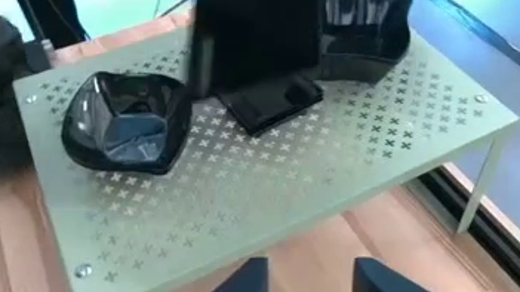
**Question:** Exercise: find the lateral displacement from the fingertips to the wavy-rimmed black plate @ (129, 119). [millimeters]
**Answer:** 108mm to the left

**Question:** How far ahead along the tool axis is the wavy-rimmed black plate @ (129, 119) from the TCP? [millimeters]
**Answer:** about 228mm

